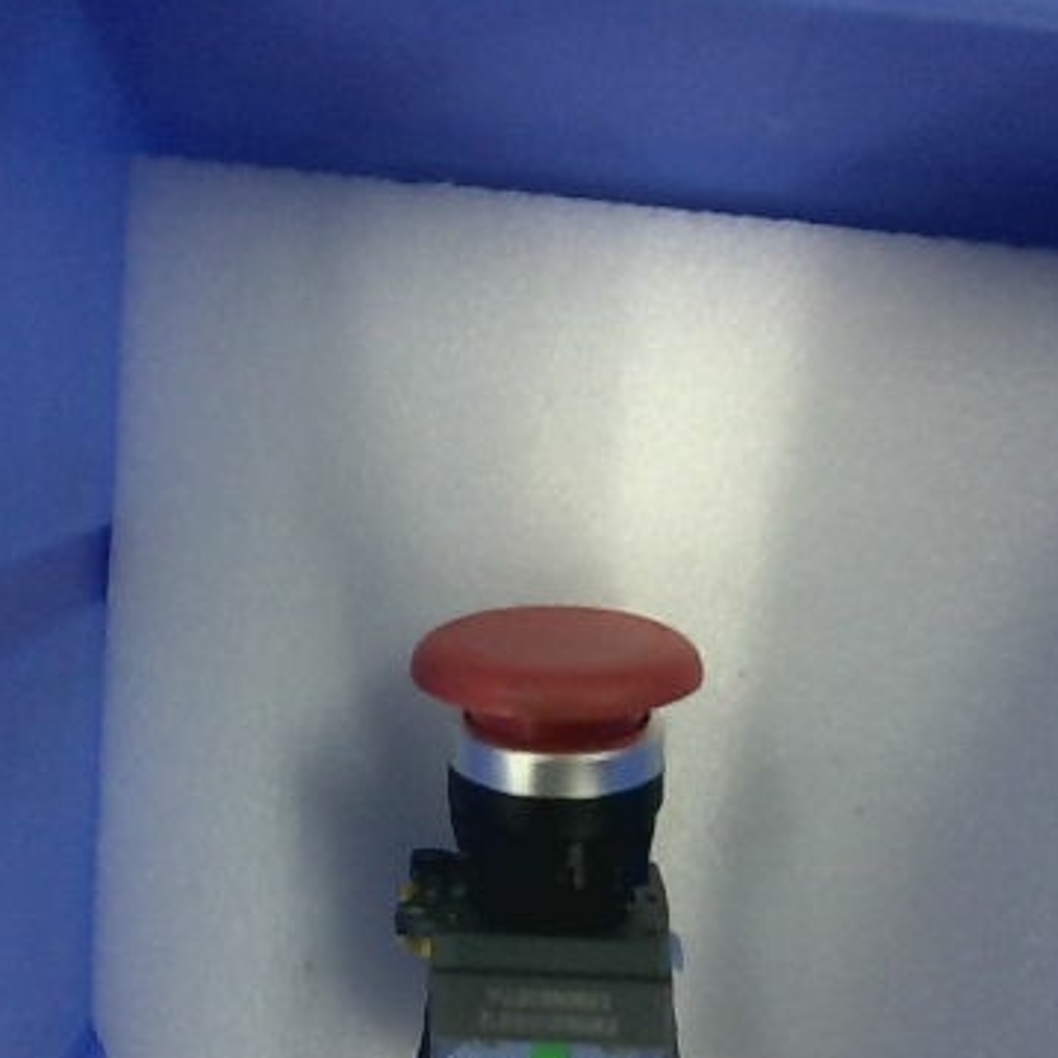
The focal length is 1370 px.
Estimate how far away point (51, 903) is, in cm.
19.5
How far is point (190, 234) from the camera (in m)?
0.196
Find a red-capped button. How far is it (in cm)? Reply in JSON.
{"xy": [540, 676], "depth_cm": 17.3}
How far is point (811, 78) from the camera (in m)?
0.162
